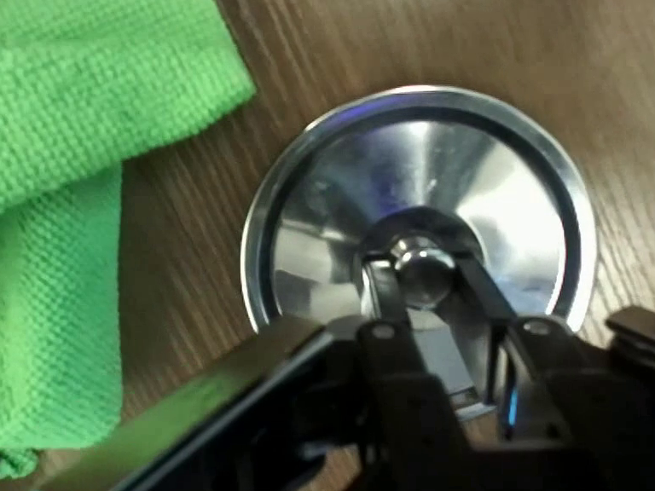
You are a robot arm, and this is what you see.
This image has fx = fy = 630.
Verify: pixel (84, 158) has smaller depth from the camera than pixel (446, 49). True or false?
True.
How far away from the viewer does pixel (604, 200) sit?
Roughly 18.0cm from the viewpoint.
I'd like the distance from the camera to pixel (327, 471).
Roughly 12.2cm from the viewpoint.
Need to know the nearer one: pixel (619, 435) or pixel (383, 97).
Going with pixel (619, 435).
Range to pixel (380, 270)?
Its depth is about 16.4cm.
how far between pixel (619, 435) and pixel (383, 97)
Estimated: 10.4cm.
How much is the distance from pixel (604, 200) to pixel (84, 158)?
14.0cm or so.
